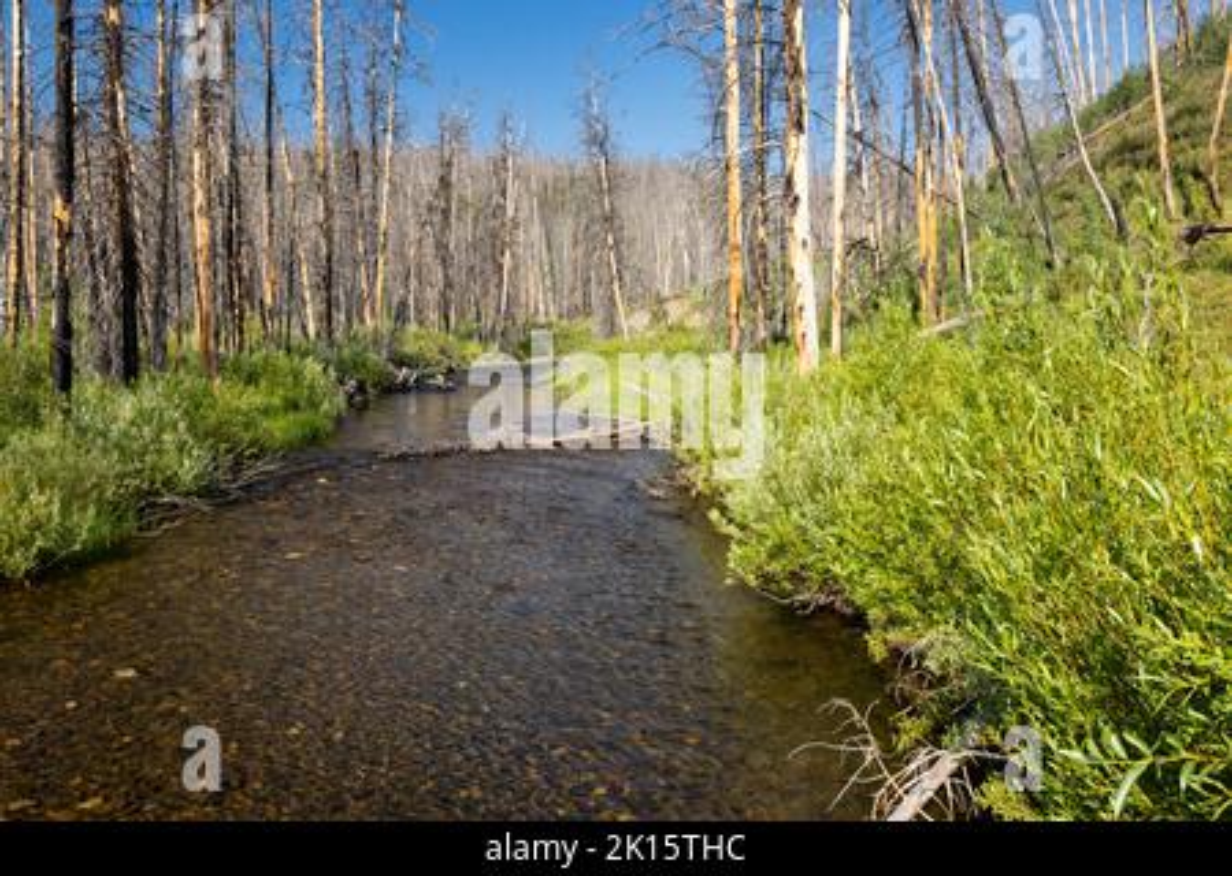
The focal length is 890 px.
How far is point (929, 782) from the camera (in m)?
3.881
